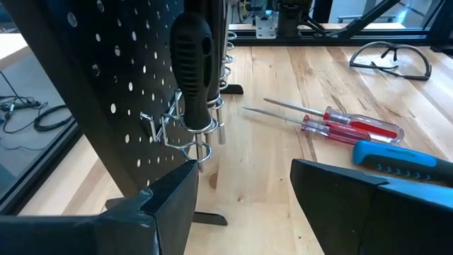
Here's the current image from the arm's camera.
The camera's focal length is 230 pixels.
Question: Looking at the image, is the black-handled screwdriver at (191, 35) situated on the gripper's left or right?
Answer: That's left.

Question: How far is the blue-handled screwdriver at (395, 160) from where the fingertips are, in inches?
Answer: 9.8 inches away.

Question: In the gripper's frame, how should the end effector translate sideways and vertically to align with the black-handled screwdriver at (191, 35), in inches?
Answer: The gripper should go 1.2 inches left and 2.4 inches up.

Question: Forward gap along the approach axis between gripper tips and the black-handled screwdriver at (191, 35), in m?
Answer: Something like 0.046 meters.

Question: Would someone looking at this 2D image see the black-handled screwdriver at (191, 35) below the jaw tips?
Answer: No.

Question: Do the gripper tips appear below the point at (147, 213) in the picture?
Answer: No.

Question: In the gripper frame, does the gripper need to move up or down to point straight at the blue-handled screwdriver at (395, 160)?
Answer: In the gripper's own frame, the vertical direction toward the blue-handled screwdriver at (395, 160) is down.

